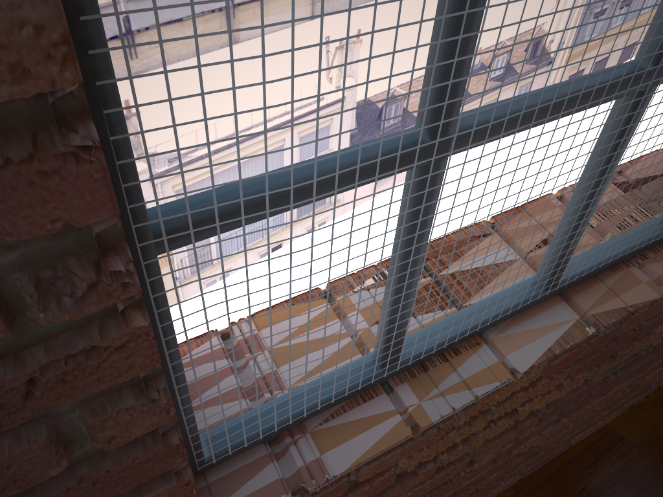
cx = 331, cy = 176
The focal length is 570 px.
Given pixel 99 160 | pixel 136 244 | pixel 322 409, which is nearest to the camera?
pixel 99 160

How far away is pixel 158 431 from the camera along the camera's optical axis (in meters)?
0.46

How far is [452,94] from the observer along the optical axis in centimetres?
49

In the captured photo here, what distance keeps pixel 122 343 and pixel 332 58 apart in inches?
206

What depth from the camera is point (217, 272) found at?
243 inches

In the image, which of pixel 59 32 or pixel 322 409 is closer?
pixel 59 32

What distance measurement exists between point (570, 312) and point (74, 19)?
0.85 metres

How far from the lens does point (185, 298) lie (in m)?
6.06

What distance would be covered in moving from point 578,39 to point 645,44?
8907 mm

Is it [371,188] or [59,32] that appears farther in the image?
[371,188]

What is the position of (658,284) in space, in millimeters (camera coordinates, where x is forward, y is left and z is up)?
(967, -556, -183)

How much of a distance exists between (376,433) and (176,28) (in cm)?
394

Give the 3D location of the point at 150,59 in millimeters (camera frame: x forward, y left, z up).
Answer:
(4212, 1338, 870)

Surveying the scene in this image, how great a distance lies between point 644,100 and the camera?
67 cm

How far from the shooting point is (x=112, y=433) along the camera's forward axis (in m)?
0.40

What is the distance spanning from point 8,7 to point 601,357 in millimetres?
1061

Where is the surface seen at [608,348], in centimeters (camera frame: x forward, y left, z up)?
(99, -48, -30)

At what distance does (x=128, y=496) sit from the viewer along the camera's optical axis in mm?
490

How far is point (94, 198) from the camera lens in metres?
0.27

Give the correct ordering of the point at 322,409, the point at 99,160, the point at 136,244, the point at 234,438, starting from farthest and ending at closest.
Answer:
the point at 322,409, the point at 234,438, the point at 136,244, the point at 99,160

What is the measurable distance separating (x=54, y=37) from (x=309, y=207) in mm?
6387

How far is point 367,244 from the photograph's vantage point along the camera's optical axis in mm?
521

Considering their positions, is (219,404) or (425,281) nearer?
(219,404)
